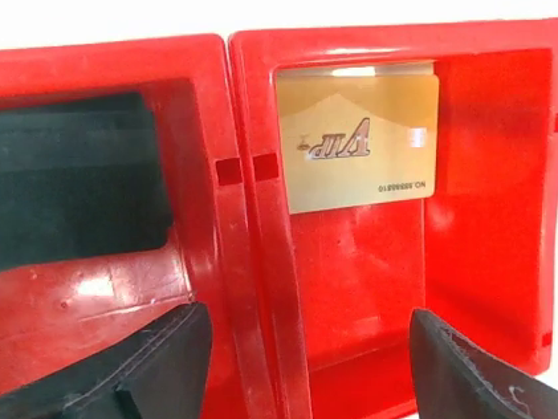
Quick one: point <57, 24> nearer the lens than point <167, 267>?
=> Yes
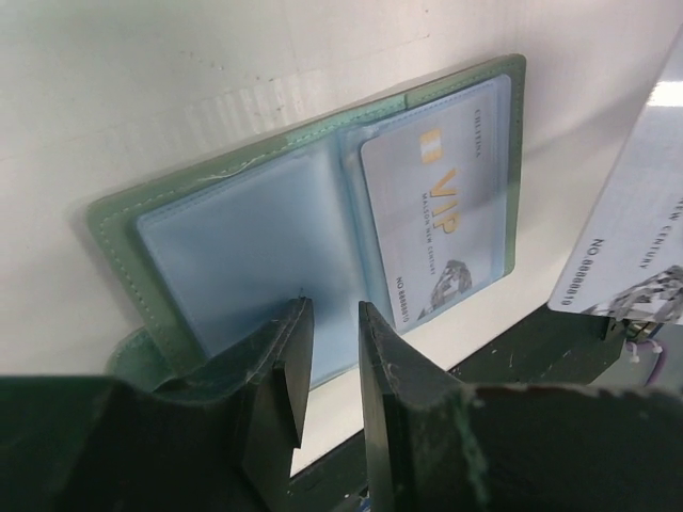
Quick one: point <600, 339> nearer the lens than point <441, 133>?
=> No
